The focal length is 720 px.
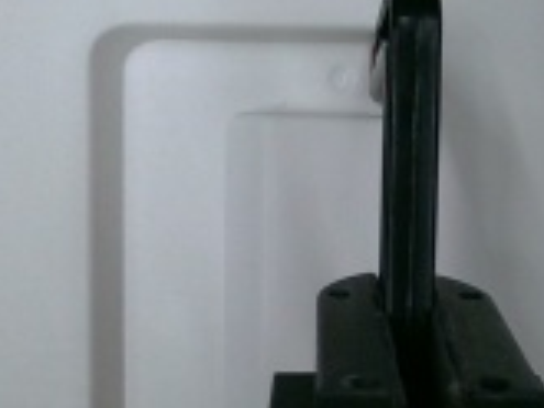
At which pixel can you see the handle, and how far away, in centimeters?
[410, 133], 8.9 centimeters

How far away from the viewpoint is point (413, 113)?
0.292 ft

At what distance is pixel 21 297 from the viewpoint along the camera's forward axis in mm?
218

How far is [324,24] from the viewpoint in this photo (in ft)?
0.655

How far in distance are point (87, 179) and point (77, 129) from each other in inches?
0.56

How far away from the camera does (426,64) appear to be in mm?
89

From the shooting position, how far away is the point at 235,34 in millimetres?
205

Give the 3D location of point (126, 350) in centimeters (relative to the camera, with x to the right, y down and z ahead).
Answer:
(-4.3, 4.4, 21.5)

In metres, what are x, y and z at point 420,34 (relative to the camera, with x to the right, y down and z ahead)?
(0.018, -0.020, 0.088)

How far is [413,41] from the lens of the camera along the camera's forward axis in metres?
0.088

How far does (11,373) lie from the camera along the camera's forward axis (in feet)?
0.717

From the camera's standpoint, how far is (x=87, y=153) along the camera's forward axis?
0.702ft
